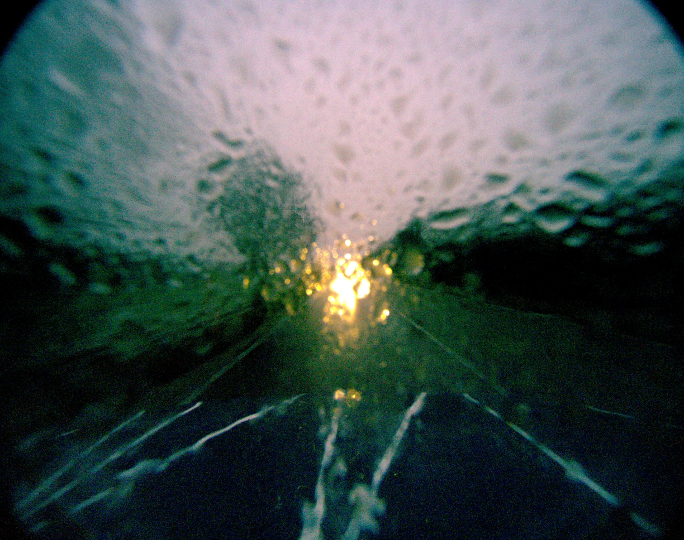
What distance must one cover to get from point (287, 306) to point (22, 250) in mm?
8240

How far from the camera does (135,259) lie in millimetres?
6251

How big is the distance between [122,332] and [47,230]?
14.7 meters

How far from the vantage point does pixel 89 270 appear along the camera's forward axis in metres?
5.27

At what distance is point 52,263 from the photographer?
481cm

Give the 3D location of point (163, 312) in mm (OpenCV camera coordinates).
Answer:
(-17391, 3868, 23236)

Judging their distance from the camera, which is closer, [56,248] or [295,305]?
[56,248]

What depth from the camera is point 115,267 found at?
5.81 meters

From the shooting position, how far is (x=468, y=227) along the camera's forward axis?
2071cm

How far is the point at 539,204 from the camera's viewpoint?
59.5 ft

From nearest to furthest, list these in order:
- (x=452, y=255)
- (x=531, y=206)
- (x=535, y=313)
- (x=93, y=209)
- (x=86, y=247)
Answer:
(x=86, y=247) < (x=93, y=209) < (x=535, y=313) < (x=531, y=206) < (x=452, y=255)

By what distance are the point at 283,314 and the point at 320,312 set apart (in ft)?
5.11

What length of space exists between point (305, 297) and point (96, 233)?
10982 millimetres

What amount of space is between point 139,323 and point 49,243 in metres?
17.4

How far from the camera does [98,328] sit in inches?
657

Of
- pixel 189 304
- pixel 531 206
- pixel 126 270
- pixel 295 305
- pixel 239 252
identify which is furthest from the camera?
pixel 189 304

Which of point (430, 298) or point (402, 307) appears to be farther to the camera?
point (430, 298)

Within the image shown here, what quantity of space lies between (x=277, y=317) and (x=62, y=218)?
615 cm

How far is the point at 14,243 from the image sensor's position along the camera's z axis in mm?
4041

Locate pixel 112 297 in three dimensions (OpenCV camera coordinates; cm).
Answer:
(-4039, 432, 4198)

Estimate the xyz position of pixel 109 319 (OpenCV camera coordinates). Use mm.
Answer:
(-19673, 3919, 20175)

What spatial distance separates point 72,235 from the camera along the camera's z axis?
16.8ft
